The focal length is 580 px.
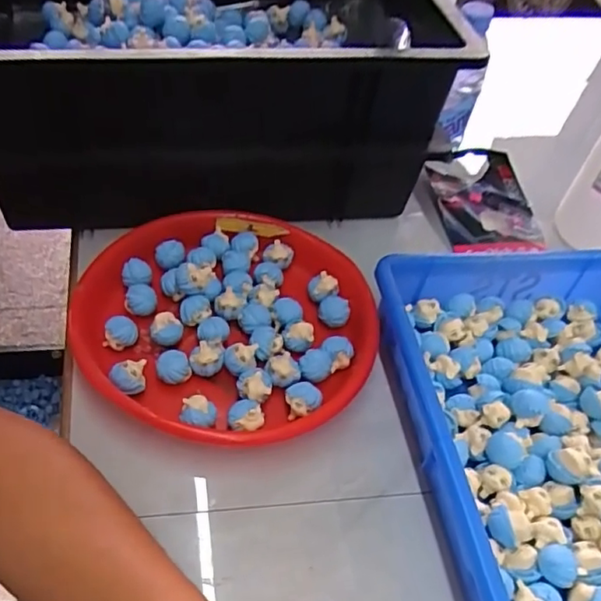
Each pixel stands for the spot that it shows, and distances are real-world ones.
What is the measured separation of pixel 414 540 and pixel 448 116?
492 mm

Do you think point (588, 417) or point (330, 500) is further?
point (588, 417)

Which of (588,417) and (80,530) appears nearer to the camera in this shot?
(80,530)

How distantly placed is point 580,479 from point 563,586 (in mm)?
80

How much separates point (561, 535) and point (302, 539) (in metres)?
0.175

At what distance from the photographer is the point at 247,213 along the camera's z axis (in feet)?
1.884

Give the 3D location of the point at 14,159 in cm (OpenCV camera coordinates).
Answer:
(-24.3, -11.7, 49.0)

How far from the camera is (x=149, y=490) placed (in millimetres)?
403

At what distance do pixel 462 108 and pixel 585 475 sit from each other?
448 mm

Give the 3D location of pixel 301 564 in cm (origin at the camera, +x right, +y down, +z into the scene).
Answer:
(0.1, 18.3, 38.2)

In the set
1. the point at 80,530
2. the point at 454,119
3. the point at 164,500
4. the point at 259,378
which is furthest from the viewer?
the point at 454,119

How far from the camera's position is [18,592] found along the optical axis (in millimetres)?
310

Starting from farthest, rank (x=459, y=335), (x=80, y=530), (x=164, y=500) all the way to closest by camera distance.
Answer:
1. (x=459, y=335)
2. (x=164, y=500)
3. (x=80, y=530)

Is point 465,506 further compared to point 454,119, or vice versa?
point 454,119

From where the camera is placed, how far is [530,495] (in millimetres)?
417

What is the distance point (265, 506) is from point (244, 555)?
4.0 cm

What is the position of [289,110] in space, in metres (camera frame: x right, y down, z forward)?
(-0.013, -0.158, 0.533)

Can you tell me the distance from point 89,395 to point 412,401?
0.851ft

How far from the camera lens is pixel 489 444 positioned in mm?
440

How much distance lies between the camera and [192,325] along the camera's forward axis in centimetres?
49.8

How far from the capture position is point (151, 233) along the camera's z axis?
0.545 metres

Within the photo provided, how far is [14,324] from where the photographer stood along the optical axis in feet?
4.523

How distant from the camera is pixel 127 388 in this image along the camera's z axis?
435 mm
